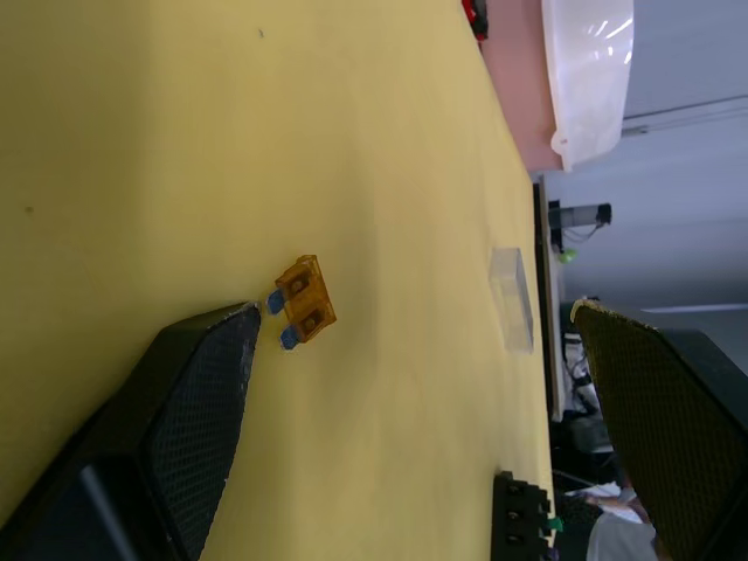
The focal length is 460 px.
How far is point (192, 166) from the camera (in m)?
0.093
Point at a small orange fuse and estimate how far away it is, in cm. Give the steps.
Location: (305, 304)
Opposite edges: (285, 270), (314, 336)
Apparent size = √((314 - 285)² + (336 - 270)²) = 72 px
Real size ≈ 1.7 cm
Depth = focal length × real size / apparent size = 460 × 1.7 / 72 = 10.9 cm
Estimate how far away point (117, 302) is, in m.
0.076
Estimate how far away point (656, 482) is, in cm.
7.2
